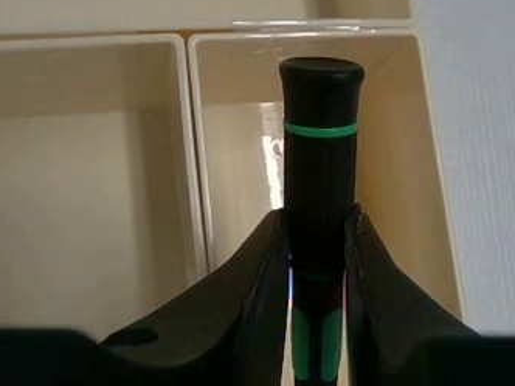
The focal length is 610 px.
how far to the screwdriver @ <321, 87> from the fingertips
Reply in plain English.
Something like 4.1 centimeters.
